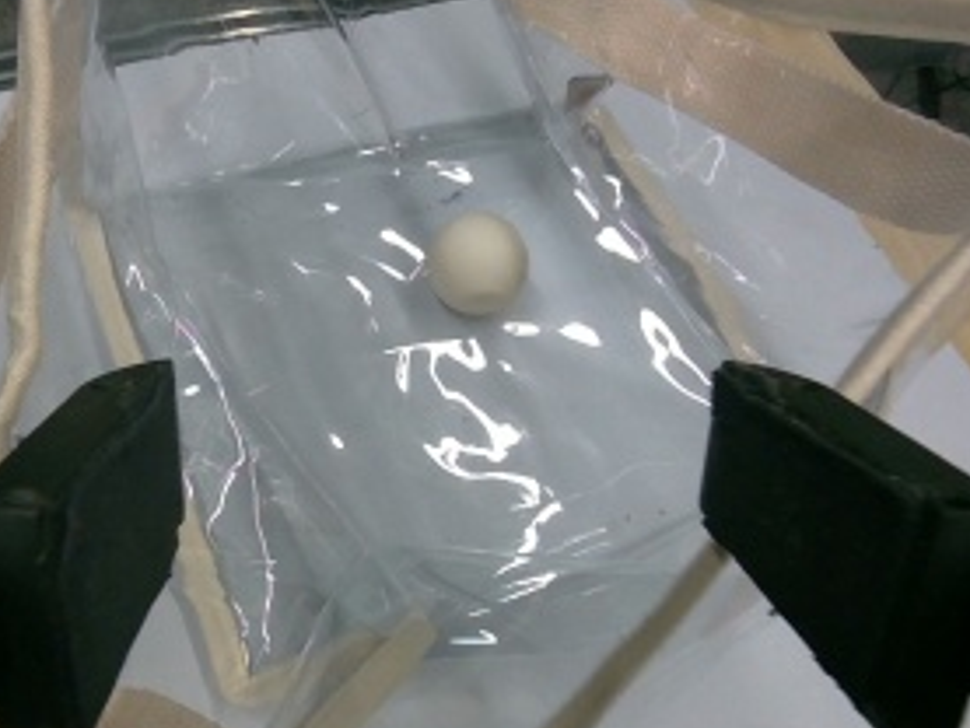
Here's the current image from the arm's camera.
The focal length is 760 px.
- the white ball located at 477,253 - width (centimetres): 4.0
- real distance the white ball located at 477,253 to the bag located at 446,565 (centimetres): 12.7
